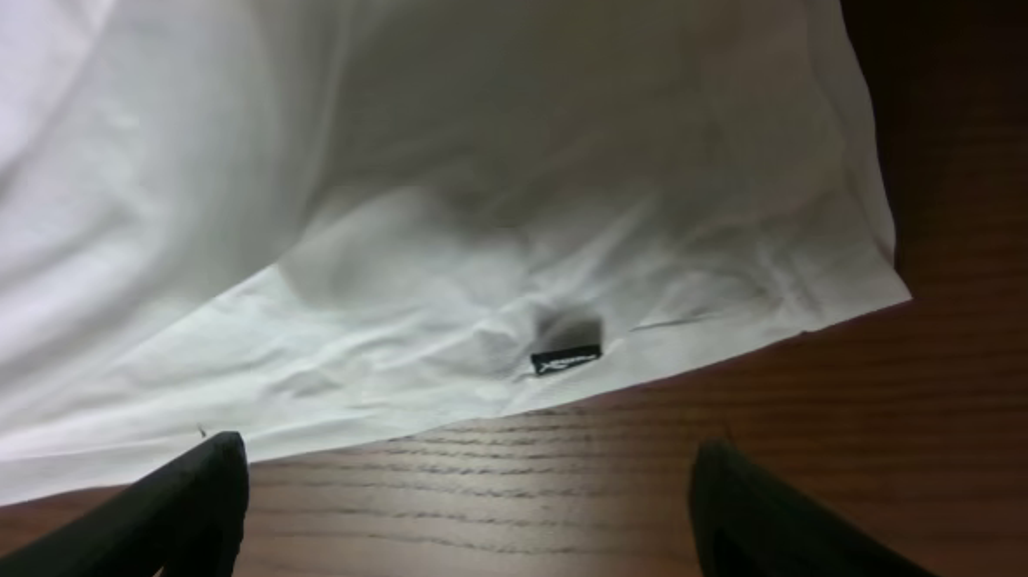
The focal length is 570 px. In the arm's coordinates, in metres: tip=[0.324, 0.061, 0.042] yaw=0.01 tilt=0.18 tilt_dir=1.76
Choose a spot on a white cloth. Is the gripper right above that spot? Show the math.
White cloth: at (312, 183)
Going straight down, the gripper lands at: (475, 353)
Error right in the image ≈ -0.041 m
Error up in the image ≈ 0.043 m
Image right, in the arm's axes = (cos(yaw), sin(yaw)) = (cos(0.01), sin(0.01)) = (1.000, 0.010)
Image up, in the arm's axes = (-sin(yaw), cos(yaw)) = (-0.010, 1.000)
Move = error right × image right + error up × image up = -0.041 × (1.000, 0.010) + 0.043 × (-0.010, 1.000) = (-0.041, 0.043) m
New position = tip + move = (0.324, 0.061) + (-0.041, 0.043) = (0.283, 0.104) m
Length of the move = √((-0.041)² + 0.043²) = 0.059 m
Lined up (within 0.02 m)? 0.059 ≥ 0.02, so no
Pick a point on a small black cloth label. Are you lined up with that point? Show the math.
Small black cloth label: at (552, 362)
Going straight down, the gripper lands at: (475, 353)
Error right in the image ≈ 0.020 m
Error up in the image ≈ -0.002 m
Image right, in the arm's axes = (cos(yaw), sin(yaw)) = (cos(0.01), sin(0.01)) = (1.000, 0.010)
Image up, in the arm's axes = (-sin(yaw), cos(yaw)) = (-0.010, 1.000)
Move = error right × image right + error up × image up = 0.020 × (1.000, 0.010) + (-0.002) × (-0.010, 1.000) = (0.020, -0.002) m
New position = tip + move = (0.324, 0.061) + (0.020, -0.002) = (0.344, 0.059) m
Length of the move = √(0.020² + (-0.002)²) = 0.02010 m
Lined up (within 0.02 m)? 0.02010 ≥ 0.02, so no
